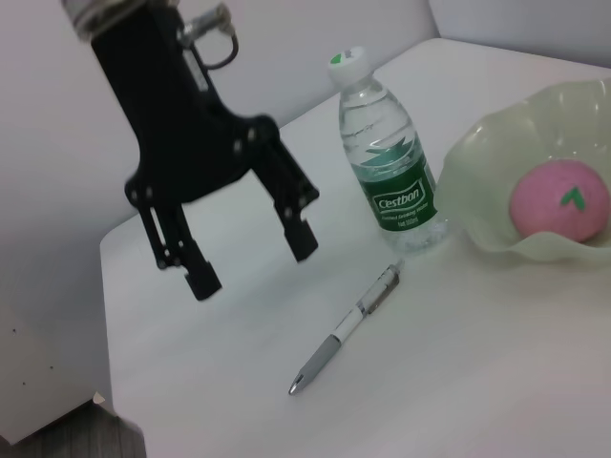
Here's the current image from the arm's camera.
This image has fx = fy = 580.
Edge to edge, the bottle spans 2.3in.
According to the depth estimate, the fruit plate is 18.5in from the camera.
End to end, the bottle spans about 7.0in.
